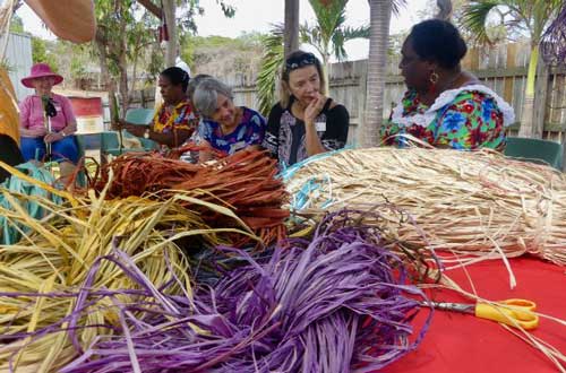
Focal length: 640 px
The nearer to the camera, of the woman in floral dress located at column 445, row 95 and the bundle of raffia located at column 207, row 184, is the bundle of raffia.
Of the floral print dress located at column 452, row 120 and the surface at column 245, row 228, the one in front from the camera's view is the surface at column 245, row 228.
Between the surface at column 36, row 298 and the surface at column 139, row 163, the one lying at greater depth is the surface at column 139, row 163.
